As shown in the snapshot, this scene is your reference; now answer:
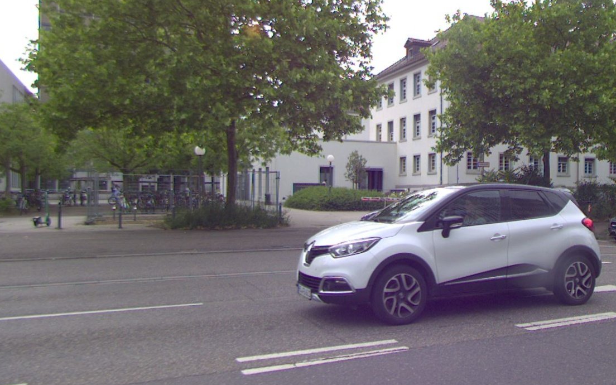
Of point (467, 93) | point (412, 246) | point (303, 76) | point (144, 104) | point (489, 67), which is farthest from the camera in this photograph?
point (489, 67)

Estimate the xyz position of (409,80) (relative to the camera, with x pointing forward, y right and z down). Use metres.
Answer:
(44.69, 8.41, -8.96)

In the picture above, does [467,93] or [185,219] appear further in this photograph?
[467,93]

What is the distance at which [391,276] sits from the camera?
236 inches

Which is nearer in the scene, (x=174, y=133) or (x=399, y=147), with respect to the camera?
(x=174, y=133)

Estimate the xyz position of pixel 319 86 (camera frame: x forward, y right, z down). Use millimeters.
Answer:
(15651, 375, -2878)

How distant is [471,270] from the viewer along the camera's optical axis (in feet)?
20.6

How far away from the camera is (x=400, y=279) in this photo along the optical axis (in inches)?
241

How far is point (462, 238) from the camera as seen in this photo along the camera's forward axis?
6295 millimetres

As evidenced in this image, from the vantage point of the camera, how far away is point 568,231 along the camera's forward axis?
22.3ft

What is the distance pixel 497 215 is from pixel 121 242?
1078cm

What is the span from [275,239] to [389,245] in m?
9.83

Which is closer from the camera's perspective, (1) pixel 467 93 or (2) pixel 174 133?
(1) pixel 467 93

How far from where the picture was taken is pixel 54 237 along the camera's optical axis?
52.1ft

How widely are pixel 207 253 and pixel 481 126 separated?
52.8 ft

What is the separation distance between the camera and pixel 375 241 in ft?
20.2

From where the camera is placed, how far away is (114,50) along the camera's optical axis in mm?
18042

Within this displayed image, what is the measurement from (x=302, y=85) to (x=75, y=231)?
25.2 ft

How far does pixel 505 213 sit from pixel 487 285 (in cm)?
96

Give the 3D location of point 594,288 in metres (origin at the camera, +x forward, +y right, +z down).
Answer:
(6.85, 3.82, 1.24)

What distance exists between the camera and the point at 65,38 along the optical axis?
1851 centimetres

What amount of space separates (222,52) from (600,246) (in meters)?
13.2

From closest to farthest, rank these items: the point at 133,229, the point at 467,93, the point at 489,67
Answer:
the point at 133,229 < the point at 467,93 < the point at 489,67
